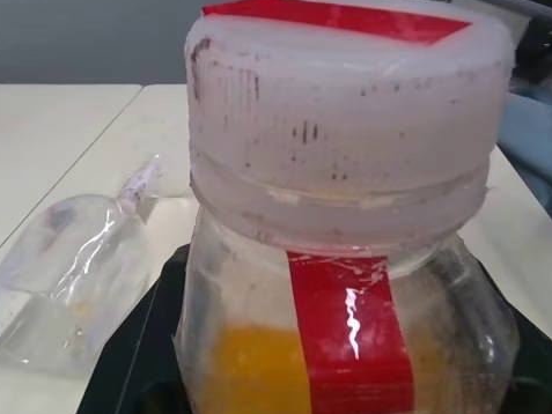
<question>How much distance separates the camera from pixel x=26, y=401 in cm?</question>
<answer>22.9 centimeters</answer>
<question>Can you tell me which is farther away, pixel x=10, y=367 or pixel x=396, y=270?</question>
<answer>pixel x=10, y=367</answer>
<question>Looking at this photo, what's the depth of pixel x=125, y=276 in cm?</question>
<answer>27.5 centimeters</answer>
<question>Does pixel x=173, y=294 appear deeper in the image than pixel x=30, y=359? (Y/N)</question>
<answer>N</answer>
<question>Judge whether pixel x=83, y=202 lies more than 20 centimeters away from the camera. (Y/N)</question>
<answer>Y</answer>
